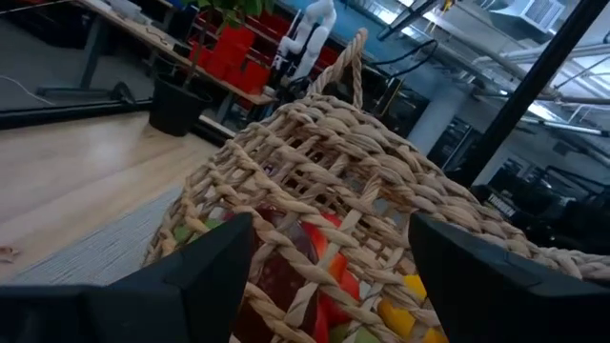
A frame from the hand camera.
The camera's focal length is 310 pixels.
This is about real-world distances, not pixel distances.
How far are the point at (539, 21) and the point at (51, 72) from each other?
508.2 centimetres
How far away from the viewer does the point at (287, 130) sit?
21.3 centimetres
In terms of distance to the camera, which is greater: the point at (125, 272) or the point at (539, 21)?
The point at (539, 21)
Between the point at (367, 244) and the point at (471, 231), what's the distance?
5.9 centimetres
